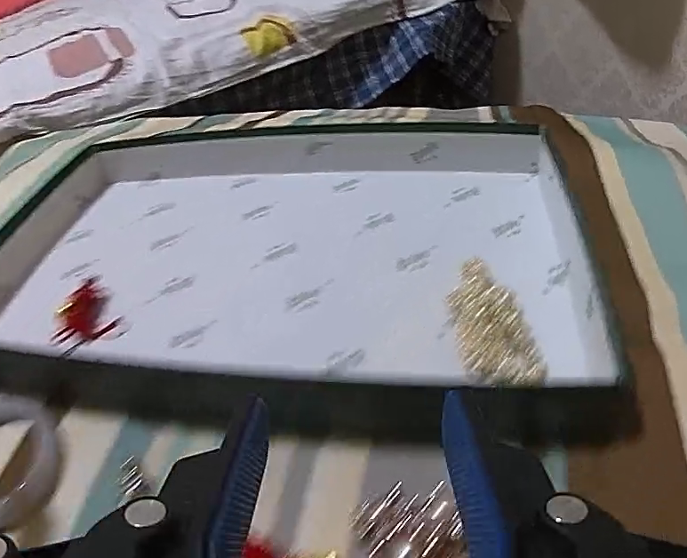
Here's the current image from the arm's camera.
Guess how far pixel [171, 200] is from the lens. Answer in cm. About 36.0 centimetres.
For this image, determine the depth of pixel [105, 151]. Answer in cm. It's roughly 38.0 centimetres from the lens.
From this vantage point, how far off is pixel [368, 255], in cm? Close to 29.0 centimetres.
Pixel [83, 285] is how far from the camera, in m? Looks like 0.275 metres.
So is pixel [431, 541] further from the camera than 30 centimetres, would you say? nope
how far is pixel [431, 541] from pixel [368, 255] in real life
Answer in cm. I'd say 16.6 centimetres.
